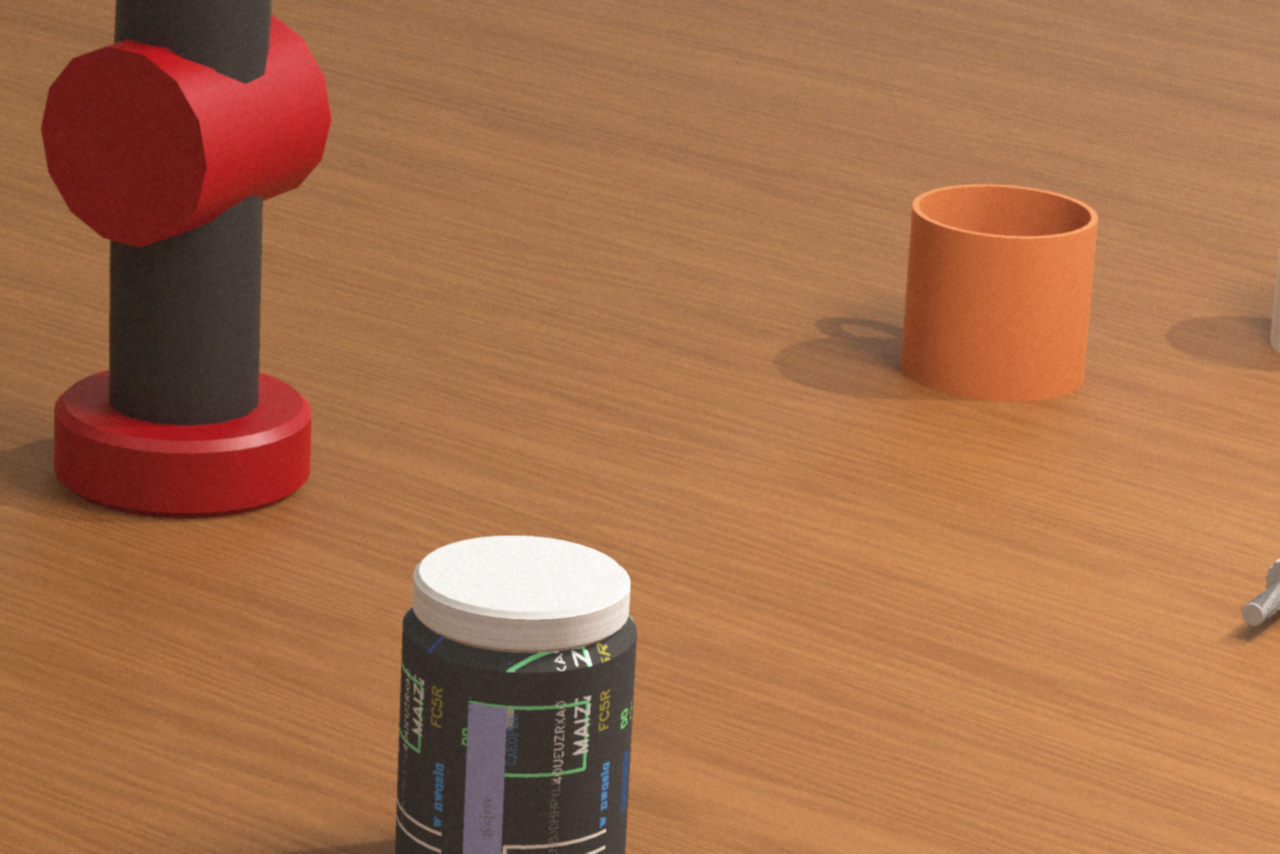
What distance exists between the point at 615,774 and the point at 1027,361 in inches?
23.39

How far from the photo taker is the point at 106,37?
101.71 inches

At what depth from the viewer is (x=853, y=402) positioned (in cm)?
202.0

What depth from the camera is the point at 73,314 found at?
2086 mm

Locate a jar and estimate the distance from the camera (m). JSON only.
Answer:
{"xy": [516, 701], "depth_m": 1.453}

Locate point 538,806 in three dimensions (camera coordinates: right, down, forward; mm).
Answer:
(-35, 129, 1467)

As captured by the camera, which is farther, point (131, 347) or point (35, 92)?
point (35, 92)

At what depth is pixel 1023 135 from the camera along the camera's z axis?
2478 millimetres

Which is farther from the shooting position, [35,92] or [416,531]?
[35,92]

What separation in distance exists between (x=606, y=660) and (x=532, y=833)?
2.56 inches

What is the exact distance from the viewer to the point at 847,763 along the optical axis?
1.627m

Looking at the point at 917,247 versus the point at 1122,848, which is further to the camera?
the point at 917,247

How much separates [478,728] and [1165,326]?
779 millimetres

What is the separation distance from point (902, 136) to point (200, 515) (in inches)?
29.21

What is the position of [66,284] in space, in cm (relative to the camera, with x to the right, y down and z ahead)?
(-28.3, -7.0, 213.0)

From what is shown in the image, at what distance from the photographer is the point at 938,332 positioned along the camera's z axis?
2.033 metres

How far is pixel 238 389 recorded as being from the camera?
1.849m

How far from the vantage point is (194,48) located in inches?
70.27
